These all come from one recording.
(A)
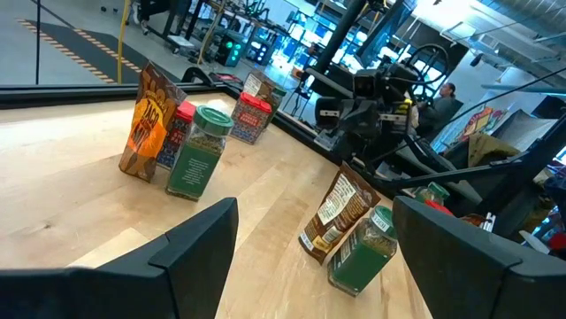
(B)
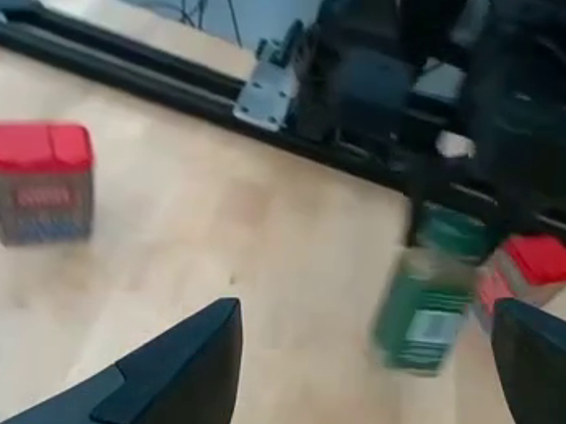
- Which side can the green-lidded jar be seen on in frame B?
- Right.
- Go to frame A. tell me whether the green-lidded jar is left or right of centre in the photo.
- Left.
